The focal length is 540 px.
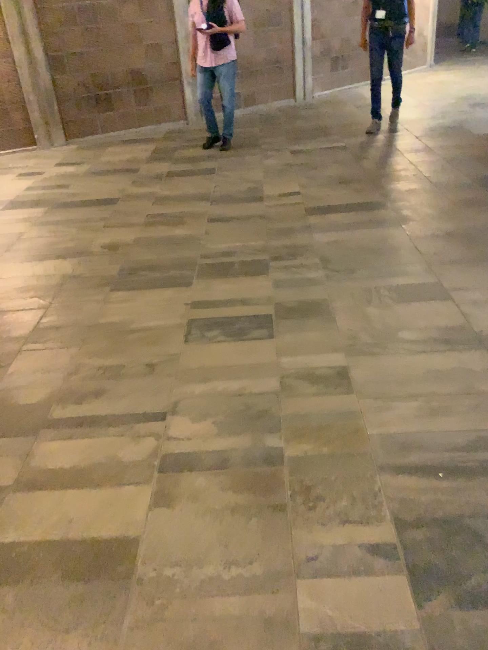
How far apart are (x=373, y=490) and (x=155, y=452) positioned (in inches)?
30.8

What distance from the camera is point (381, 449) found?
190 cm

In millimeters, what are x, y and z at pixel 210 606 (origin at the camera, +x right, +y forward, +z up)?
(-85, 1448, -773)

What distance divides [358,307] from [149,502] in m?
1.50

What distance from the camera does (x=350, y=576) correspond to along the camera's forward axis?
4.90 ft

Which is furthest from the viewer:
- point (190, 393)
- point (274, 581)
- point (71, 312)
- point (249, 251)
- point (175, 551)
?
point (249, 251)

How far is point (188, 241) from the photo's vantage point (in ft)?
12.4

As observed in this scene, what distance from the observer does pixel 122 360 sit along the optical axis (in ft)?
8.32

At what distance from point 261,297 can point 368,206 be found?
161 centimetres

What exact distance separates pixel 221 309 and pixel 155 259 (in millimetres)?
883

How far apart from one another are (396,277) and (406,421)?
1.23 m

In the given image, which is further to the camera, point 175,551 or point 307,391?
point 307,391

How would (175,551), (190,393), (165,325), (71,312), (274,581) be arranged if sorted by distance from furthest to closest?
(71,312) → (165,325) → (190,393) → (175,551) → (274,581)

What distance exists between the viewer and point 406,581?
147cm

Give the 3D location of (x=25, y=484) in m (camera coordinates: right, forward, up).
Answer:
(-0.76, 1.90, -0.59)

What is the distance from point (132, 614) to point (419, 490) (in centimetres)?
93

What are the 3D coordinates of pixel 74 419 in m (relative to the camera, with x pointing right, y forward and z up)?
(-0.68, 2.19, -0.41)

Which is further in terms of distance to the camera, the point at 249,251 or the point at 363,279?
the point at 249,251

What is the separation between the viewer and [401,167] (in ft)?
16.1

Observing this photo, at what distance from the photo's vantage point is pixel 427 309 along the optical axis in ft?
8.88

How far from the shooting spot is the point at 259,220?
403 centimetres

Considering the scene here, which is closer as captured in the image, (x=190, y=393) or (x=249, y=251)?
(x=190, y=393)

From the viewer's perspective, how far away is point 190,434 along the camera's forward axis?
6.75 ft
